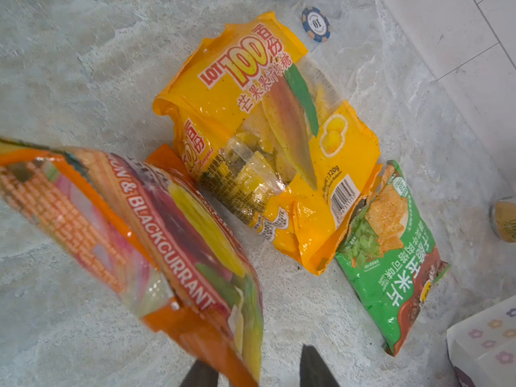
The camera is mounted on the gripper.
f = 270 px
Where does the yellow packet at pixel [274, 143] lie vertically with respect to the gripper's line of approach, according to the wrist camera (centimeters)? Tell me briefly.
Moving 4 centimeters up aligns it.

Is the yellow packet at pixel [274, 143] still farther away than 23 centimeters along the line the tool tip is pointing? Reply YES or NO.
NO

